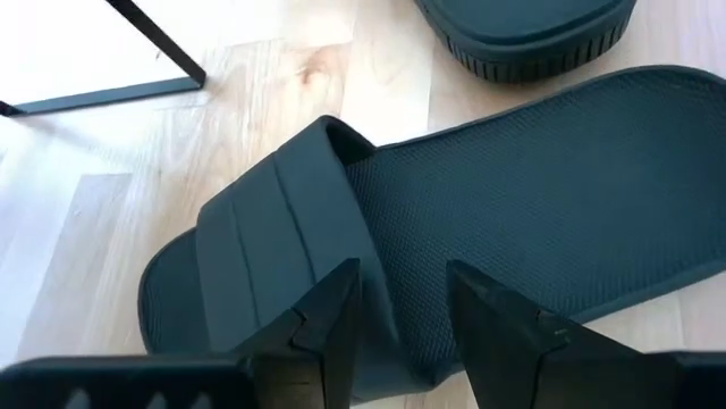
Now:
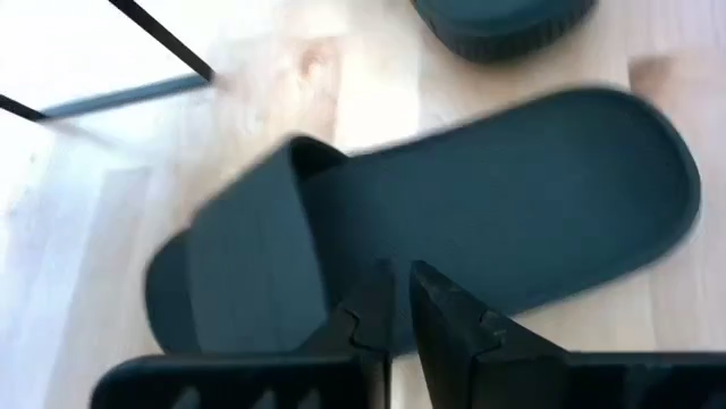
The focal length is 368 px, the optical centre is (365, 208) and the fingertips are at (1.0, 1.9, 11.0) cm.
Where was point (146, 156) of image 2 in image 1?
[128, 160]
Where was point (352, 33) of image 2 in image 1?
[357, 44]
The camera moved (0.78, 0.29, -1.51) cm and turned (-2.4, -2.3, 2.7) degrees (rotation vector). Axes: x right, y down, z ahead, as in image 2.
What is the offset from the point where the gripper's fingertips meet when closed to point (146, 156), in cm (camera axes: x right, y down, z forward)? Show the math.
In image 1: (128, 160)
Lens distortion: small
Corrected for the turn = (128, 160) rotated by (2.4, 2.3, -2.7) degrees = (145, 156)
Parallax in x = 145 - 146 = -1 px, too small to triangulate
Estimated depth ~ 26.0 cm
Right of the camera = (x - centre x) * depth / focal length = (146 - 365) * 26.0 / 368 = -15.5 cm
Down from the camera = (y - centre y) * depth / focal length = (156 - 208) * 26.0 / 368 = -3.7 cm
Offset = (right, down, depth) - fingertips = (-15.5, -3.7, 26.0) - (1.0, 1.9, 11.0) = (-16.5, -5.6, 15.0) cm
Would the fingertips close on that exact spot? no
